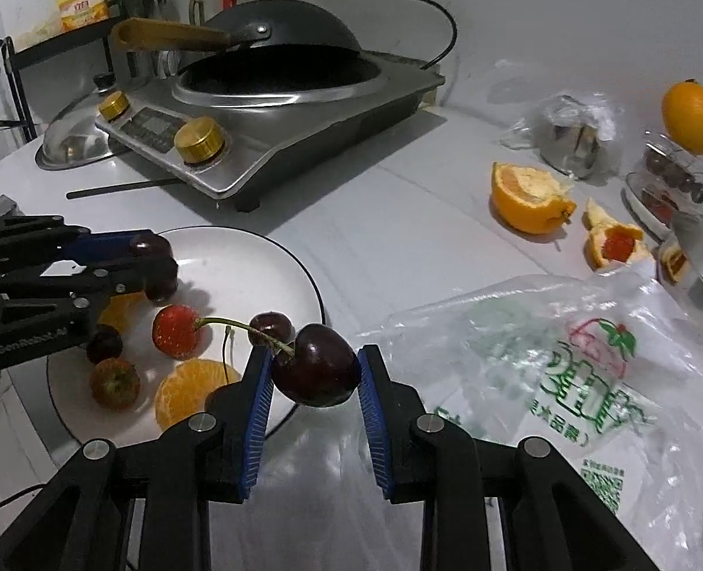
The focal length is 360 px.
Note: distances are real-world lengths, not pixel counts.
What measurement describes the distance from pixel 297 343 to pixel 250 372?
0.019 meters

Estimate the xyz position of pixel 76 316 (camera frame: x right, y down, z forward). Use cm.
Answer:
(-10.7, 1.5, 11.1)

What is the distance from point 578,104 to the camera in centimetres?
36.0

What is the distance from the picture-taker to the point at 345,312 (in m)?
0.255

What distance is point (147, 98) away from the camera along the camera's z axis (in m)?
0.356

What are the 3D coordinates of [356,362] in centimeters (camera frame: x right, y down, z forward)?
(0.2, 2.5, 11.6)

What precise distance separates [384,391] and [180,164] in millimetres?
262

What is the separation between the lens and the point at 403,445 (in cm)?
7.7

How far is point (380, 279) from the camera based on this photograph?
279 mm

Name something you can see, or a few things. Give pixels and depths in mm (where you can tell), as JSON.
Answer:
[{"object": "whole orange", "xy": [692, 116]}, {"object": "strawberry", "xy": [177, 332], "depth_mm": 191}, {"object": "induction cooker", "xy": [261, 137], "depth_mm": 270}, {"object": "clear plastic bag", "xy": [553, 404]}, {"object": "orange segment", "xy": [191, 396], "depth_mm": 172}, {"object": "white plate", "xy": [250, 259], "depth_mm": 253}]

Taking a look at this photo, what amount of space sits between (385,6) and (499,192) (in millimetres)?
443

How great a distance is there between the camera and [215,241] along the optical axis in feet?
0.845

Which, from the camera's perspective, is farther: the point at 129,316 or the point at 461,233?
the point at 461,233

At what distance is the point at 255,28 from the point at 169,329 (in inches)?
15.47

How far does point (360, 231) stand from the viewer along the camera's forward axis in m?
0.316

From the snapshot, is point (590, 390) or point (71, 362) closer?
point (71, 362)

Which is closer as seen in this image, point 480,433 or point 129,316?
point 480,433

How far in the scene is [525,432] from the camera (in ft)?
0.644
